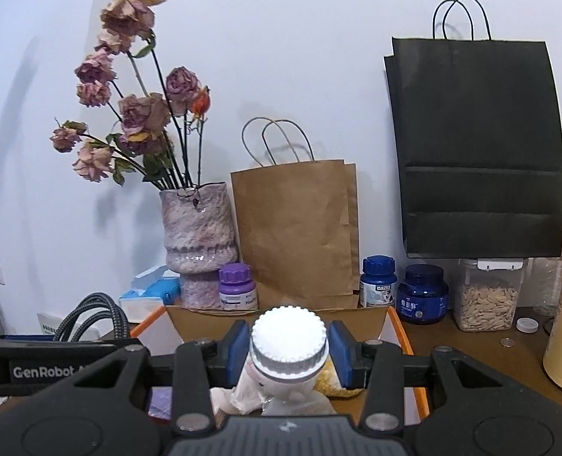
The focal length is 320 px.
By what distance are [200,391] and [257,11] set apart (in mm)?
666

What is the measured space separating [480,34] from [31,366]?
2.302 ft

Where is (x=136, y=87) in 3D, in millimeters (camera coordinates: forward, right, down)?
(652, -339, -337)

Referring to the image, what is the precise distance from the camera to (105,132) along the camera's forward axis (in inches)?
27.89

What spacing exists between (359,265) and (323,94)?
315mm

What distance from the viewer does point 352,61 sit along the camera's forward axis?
507 mm

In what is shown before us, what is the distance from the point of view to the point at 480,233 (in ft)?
1.267

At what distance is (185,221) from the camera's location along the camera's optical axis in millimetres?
519

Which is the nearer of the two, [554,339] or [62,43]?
[554,339]

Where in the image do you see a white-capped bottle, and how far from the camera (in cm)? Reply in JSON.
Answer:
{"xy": [288, 351], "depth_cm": 12.5}

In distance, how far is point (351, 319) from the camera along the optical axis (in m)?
0.407

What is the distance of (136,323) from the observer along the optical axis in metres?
0.554

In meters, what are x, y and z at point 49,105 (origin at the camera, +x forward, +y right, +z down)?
(0.774, -0.735, -0.407)

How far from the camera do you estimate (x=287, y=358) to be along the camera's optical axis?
121 millimetres

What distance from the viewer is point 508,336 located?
0.385 meters

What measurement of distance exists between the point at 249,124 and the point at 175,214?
0.720 feet

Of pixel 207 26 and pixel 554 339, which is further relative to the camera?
pixel 207 26

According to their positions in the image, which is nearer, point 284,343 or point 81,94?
point 284,343
